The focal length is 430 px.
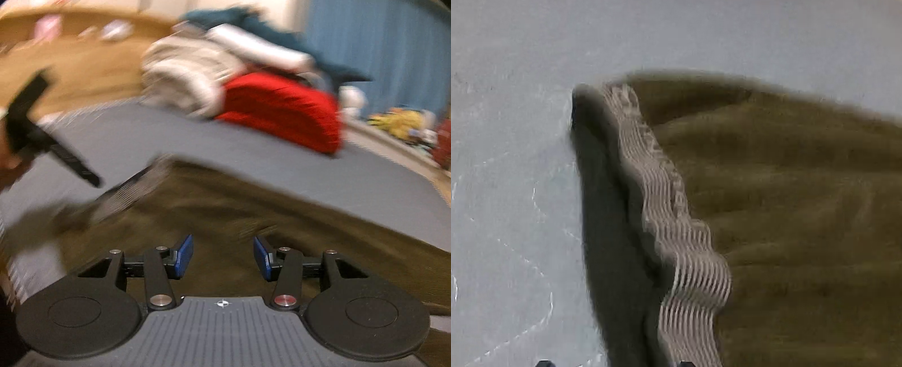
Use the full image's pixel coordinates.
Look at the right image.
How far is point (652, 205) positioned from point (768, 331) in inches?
3.84

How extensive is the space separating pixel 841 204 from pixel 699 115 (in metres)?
0.13

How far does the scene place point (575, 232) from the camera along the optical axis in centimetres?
25.6

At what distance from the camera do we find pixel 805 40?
0.60 meters

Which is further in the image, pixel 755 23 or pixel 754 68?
pixel 755 23

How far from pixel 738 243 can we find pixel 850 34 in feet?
2.03

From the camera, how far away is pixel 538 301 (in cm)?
21.8

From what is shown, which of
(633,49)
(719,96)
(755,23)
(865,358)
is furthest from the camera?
(755,23)

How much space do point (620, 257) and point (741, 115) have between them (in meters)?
0.17

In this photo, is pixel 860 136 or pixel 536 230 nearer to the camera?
pixel 536 230

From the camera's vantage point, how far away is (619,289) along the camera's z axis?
8.92 inches

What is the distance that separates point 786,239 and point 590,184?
13.2 cm

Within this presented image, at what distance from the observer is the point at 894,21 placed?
933 millimetres

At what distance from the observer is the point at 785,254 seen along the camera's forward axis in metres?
0.26

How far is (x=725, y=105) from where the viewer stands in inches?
13.89

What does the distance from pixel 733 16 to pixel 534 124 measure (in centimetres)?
38.1

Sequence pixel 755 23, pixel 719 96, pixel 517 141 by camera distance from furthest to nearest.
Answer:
1. pixel 755 23
2. pixel 719 96
3. pixel 517 141

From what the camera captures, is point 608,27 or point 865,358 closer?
point 865,358

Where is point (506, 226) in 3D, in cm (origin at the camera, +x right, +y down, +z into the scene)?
(-10.2, 2.4, 24.5)

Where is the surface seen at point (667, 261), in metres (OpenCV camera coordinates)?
(-0.004, 0.040, 0.220)

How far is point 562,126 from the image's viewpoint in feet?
1.05

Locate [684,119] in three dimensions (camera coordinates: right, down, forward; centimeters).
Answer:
(0.6, -4.8, 31.8)

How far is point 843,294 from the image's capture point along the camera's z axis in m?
0.26
